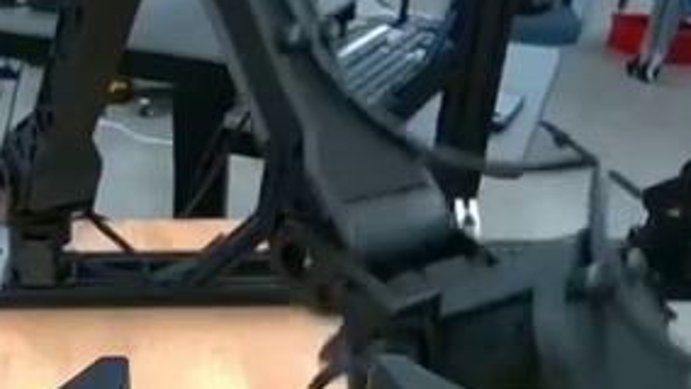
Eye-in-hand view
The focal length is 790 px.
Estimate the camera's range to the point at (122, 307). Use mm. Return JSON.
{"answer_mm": 683}
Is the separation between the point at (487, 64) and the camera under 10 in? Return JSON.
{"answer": false}
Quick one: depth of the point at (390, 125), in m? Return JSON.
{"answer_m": 0.377}
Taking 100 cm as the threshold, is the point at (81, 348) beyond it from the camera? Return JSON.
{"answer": false}
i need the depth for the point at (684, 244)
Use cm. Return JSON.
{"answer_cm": 79.7}
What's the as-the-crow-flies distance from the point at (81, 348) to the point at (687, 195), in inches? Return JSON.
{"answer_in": 21.3}
